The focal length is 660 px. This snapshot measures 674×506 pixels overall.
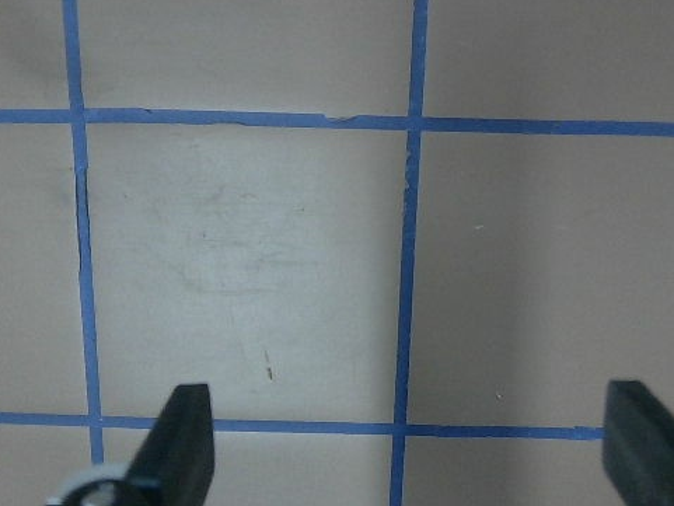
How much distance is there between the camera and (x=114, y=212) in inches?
19.06

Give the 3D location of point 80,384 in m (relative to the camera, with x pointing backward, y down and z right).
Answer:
(-0.519, 0.102, -0.199)

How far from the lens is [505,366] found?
502 millimetres

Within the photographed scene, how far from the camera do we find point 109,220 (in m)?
0.486

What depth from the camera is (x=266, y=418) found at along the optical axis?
0.520 meters

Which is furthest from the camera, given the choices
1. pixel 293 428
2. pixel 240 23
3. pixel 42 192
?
pixel 293 428

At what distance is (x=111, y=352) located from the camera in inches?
20.12

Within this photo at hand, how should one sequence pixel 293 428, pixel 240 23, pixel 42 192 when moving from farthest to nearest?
pixel 293 428, pixel 42 192, pixel 240 23

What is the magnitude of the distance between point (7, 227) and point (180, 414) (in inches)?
16.57

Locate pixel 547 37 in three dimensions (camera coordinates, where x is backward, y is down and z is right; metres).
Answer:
(-0.443, -0.149, 0.145)

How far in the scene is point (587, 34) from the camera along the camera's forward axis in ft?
1.447

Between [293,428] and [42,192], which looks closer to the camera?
[42,192]

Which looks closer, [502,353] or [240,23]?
[240,23]

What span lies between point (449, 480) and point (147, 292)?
27.9 cm

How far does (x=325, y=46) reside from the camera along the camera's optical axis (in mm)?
450

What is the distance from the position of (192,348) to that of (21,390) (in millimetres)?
140

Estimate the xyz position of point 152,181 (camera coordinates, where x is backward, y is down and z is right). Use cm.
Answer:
(-47.7, -5.2, -13.3)

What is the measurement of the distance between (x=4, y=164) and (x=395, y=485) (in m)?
0.384

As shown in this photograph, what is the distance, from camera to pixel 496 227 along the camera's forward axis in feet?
1.562

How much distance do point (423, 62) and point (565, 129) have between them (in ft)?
0.365

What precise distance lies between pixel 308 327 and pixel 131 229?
0.492 feet

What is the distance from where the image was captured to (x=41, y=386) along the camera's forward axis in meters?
0.520

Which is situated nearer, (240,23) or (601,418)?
(240,23)
